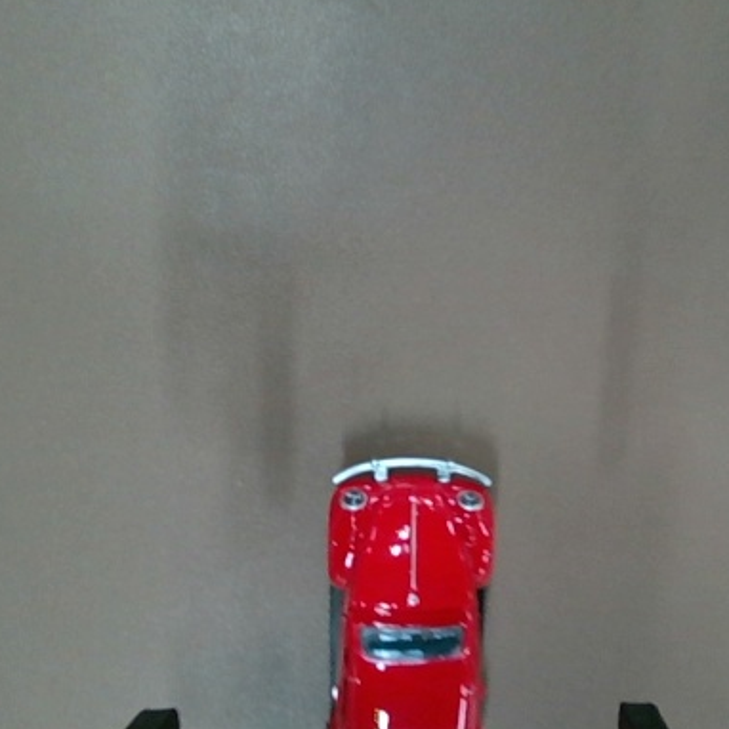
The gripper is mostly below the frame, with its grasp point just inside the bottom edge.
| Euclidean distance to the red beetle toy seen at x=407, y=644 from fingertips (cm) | 3.0 |
